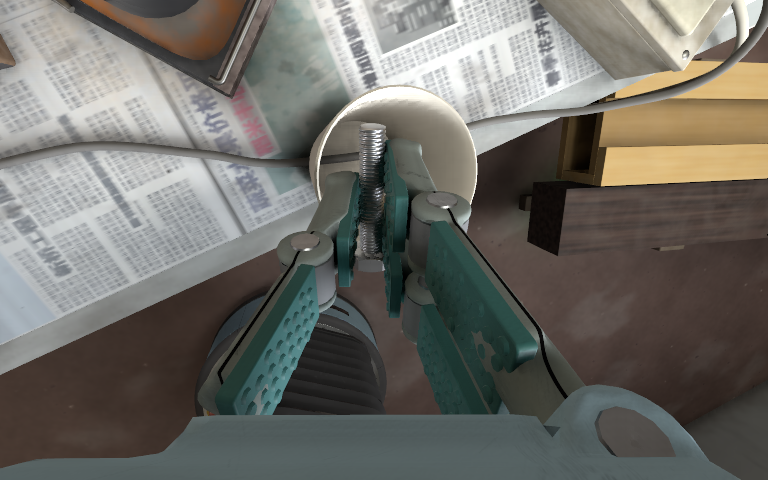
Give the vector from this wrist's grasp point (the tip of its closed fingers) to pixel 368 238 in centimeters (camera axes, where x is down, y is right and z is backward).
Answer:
(0.9, -0.2, -1.4)

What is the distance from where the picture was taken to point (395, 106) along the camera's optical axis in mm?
205

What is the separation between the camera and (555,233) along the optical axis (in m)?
0.662

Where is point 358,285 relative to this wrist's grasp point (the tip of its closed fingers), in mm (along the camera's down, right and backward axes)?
(158, -79, -1040)

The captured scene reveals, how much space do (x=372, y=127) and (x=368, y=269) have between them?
0.056m

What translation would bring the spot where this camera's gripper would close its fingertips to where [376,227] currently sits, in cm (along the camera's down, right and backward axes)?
(0.5, 0.2, -1.2)

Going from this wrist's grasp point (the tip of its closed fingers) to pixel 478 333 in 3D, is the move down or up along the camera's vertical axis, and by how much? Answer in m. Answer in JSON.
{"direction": "down", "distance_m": 0.026}

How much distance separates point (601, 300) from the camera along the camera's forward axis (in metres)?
1.403

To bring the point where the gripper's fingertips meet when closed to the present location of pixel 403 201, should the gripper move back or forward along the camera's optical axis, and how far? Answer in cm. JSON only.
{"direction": "back", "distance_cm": 3.7}

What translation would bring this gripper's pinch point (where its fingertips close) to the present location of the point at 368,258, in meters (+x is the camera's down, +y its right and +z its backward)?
(0.017, -0.002, -0.015)

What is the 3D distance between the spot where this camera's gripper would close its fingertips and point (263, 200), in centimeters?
16.0

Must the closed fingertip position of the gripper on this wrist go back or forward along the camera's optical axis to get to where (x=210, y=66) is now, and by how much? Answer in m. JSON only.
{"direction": "forward", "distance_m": 0.092}

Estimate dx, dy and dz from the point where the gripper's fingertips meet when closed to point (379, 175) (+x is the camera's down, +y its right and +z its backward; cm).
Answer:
(-1.4, 0.3, -0.2)

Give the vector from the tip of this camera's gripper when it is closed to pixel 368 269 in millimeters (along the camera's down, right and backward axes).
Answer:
(22, -2, -17)

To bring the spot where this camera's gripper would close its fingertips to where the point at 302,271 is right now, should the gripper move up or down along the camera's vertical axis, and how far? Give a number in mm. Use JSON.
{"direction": "down", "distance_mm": 17}

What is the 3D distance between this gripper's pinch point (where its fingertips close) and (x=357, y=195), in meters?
0.008

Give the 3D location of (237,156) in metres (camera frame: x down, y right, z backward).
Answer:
(-0.057, -0.101, -0.247)

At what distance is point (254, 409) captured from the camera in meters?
0.064
